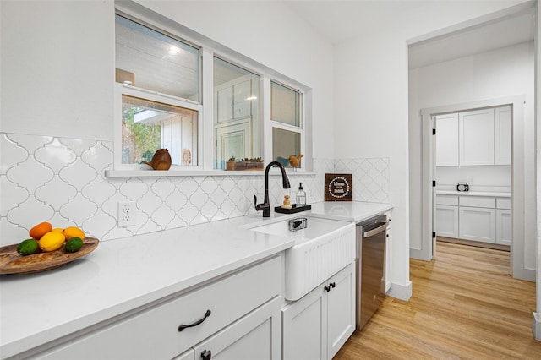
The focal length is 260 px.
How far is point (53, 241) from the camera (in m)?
0.91
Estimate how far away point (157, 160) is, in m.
1.45
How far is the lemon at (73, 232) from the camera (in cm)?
97.2
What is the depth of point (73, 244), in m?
0.90
